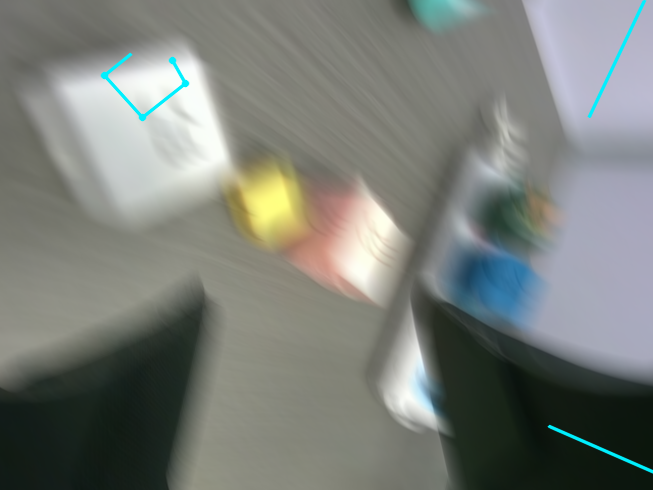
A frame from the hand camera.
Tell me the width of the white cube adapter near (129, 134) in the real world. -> I'd estimate 8.0 cm.
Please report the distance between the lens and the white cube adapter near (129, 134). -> 15.8 cm from the camera.
